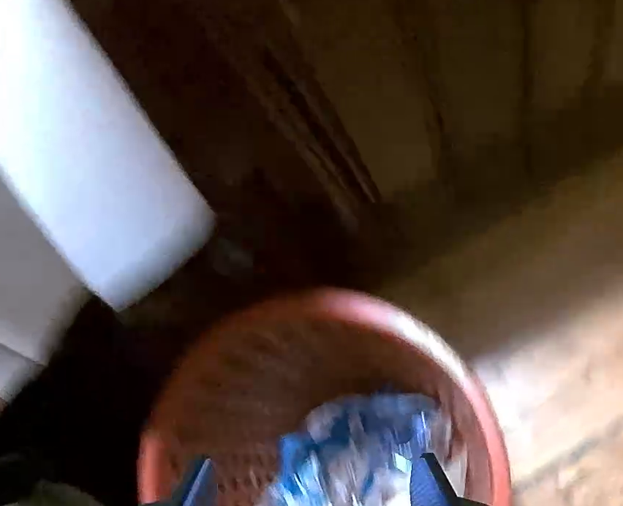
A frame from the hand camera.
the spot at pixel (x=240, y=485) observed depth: 35.7cm
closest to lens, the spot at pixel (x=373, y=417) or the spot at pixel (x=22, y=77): The spot at pixel (x=22, y=77)
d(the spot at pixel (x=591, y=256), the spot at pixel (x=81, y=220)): 52.0cm
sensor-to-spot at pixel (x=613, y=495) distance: 35.9cm
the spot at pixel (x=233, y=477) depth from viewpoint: 35.6cm
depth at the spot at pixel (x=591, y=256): 46.5cm
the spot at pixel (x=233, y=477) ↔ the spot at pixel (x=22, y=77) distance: 34.9cm
